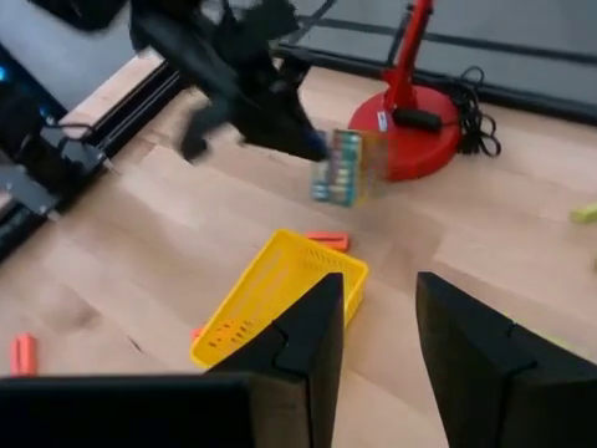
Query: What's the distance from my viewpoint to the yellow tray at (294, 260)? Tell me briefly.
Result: 17.4 inches or so.
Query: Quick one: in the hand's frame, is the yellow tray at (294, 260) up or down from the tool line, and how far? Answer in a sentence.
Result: Shift 5.5 inches down.
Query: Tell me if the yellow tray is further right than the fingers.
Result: No.
